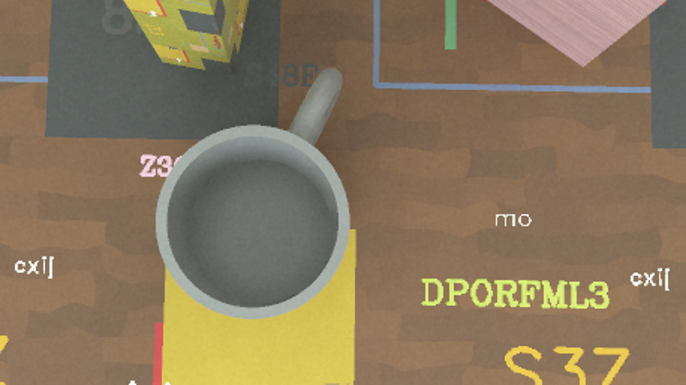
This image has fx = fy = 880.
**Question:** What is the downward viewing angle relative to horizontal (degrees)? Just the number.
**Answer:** 83

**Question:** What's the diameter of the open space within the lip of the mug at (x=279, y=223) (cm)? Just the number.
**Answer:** 7

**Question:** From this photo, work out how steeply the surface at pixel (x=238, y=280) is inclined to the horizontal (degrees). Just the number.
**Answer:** 0

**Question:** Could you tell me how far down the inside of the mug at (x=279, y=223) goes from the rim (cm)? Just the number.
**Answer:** 6

